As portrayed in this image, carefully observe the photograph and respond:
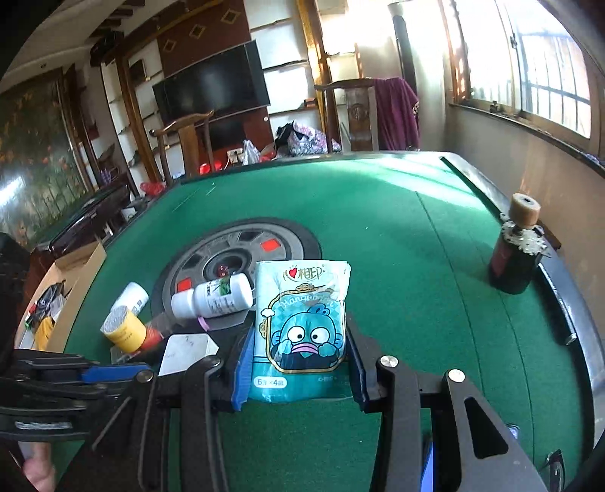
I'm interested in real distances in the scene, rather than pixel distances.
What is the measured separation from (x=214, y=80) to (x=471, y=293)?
7.801 feet

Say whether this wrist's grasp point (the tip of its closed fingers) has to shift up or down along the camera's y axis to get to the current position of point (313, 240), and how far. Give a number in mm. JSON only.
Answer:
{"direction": "up", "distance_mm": 57}

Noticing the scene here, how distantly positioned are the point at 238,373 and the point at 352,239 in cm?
23.6

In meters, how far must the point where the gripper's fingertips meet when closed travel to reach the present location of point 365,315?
0.09

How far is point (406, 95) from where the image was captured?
80.4 cm

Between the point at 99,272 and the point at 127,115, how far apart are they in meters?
2.90

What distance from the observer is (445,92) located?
3.986ft

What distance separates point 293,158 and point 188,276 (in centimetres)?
46.6

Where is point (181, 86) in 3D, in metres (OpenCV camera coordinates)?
(-1.171, -1.683, 1.625)

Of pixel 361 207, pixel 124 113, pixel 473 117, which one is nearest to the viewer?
pixel 361 207

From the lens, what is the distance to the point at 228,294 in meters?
0.20

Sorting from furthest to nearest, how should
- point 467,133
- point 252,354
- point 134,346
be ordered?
point 467,133
point 134,346
point 252,354

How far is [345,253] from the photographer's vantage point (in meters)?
0.26

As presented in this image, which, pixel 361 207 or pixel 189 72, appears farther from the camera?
pixel 189 72

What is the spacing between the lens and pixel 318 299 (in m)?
0.10

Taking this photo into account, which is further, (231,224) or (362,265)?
(231,224)

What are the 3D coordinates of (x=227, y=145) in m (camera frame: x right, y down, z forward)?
(-0.747, -1.145, 2.137)

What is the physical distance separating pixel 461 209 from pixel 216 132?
2.40 metres

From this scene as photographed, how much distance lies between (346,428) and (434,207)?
12.43 inches

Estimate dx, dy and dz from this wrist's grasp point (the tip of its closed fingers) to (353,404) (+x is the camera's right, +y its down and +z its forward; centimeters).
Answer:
(3.6, 6.6, 0.6)

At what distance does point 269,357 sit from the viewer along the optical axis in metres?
0.09

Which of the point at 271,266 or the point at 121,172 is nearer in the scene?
the point at 271,266

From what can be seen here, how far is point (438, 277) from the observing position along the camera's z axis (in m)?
0.21

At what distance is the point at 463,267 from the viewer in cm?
20.8

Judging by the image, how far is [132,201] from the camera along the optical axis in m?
1.60

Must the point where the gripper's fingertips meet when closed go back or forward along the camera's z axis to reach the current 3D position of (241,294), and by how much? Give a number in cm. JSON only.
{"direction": "forward", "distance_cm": 7.2}

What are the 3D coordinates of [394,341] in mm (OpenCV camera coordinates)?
(75, 68, 167)
